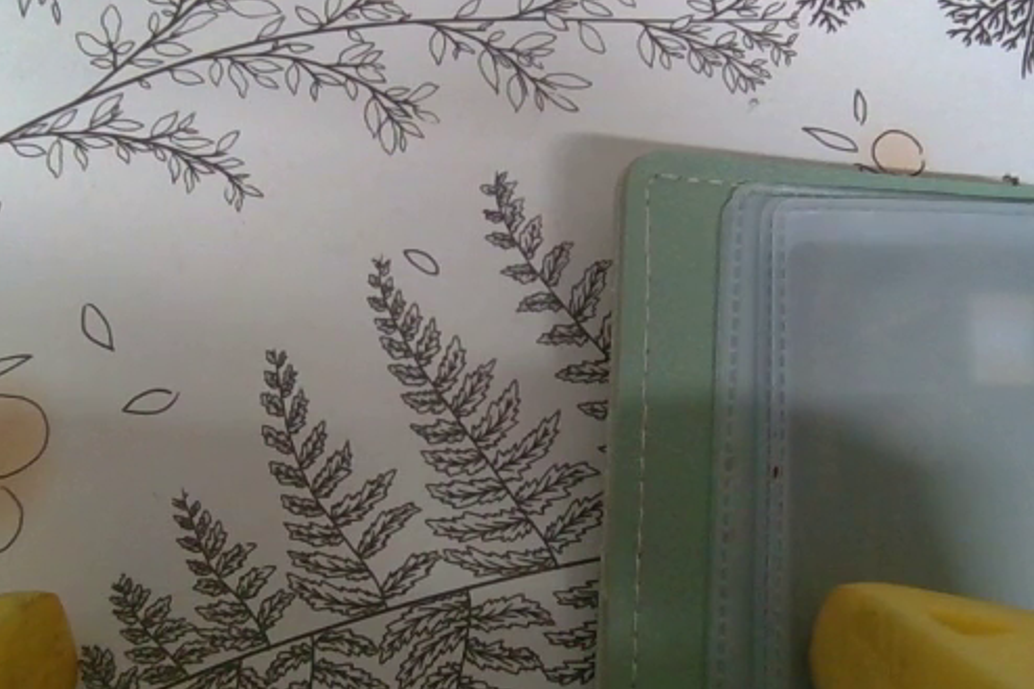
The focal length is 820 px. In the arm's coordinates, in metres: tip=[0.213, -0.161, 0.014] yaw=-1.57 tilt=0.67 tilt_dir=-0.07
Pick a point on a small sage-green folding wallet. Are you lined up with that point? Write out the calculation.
Small sage-green folding wallet: pixel (867, 367)
Going straight down, the gripper lands at: (471, 618)
Error right in the picture ≈ 0.047 m
Error up in the picture ≈ 0.029 m
Picture right, in the arm's axes = (cos(yaw), sin(yaw)) = (cos(-1.57), sin(-1.57)) = (0.001, -1.000)
Picture up, in the arm's axes = (-sin(yaw), cos(yaw)) = (1.000, 0.001)
Move = error right × picture right + error up × picture up = 0.047 × (0.001, -1.000) + 0.029 × (1.000, 0.001) = (0.029, -0.047) m
Target = tip + move = (0.213, -0.161) + (0.029, -0.047) = (0.242, -0.208) m
Length of the move = √(0.029² + (-0.047)²) = 0.055 m
Lined up (within 0.02 m)? 0.055 ≥ 0.02, so no
